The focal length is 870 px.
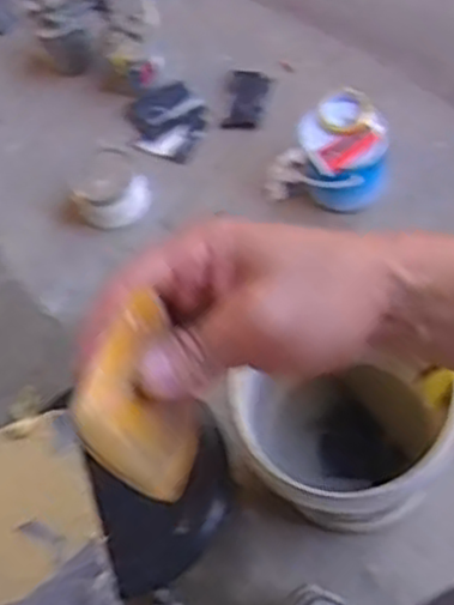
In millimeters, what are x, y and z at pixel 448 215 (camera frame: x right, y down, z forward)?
(447, -177, 1710)

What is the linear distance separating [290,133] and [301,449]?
0.679 meters

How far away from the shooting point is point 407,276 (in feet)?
1.129

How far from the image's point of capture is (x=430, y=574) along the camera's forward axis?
1410 millimetres

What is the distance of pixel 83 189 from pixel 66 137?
8.18 inches

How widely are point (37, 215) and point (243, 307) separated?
1539 millimetres

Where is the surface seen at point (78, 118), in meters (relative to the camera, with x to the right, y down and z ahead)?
(-0.319, -0.400, 1.866)

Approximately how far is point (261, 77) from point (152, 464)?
1.557 meters

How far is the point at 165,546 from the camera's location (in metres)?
1.317

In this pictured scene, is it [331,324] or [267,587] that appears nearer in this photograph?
[331,324]

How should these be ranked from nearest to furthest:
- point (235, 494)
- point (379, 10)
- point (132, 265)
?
point (132, 265) < point (235, 494) < point (379, 10)

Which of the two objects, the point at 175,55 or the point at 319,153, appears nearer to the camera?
the point at 319,153

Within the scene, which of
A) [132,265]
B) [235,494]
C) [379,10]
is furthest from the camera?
[379,10]

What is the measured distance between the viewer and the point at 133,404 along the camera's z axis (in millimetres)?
333

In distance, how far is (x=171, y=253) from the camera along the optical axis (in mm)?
336

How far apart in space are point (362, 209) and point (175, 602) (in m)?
0.785

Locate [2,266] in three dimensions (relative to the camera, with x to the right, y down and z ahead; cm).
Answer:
(-43.3, -7.4, 172.1)

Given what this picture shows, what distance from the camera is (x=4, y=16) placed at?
2065 millimetres

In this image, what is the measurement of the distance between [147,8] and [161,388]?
1664 mm

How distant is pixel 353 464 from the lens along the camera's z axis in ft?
4.668

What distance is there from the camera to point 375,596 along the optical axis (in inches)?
55.91

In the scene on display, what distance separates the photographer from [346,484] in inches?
55.27

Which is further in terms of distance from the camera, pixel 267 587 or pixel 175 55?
pixel 175 55
